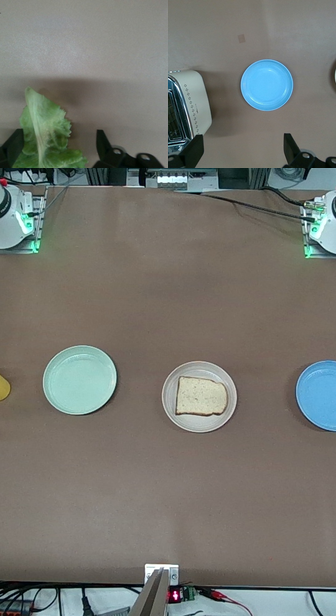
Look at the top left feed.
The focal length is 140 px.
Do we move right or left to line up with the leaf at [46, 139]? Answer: left
